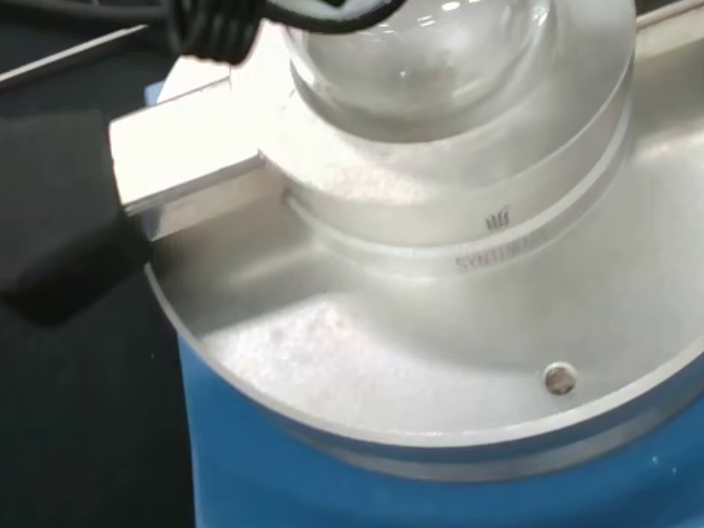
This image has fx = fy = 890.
What distance separates point (462,461) from the camera?
a) 8.7cm
b) 17.0cm
b
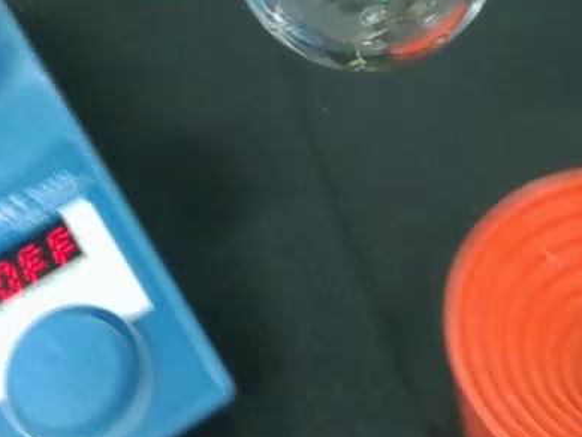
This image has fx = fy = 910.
What distance separates point (464,83) from the camera?
a) 31.7cm
b) 50.5cm
c) 19.9cm
a
